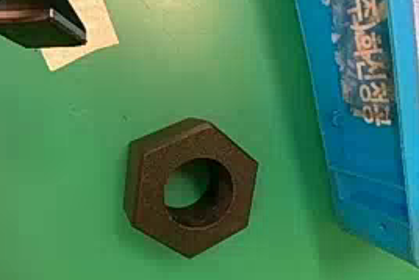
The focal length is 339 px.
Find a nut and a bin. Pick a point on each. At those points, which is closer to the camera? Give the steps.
Nut: pixel (154, 175), depth ≈ 21.7 cm
Bin: pixel (410, 140), depth ≈ 24.0 cm
Depths: 21.7 < 24.0
Closer to the camera: nut
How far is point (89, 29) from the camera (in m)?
0.228
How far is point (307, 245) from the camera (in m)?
0.356
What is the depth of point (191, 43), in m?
0.260
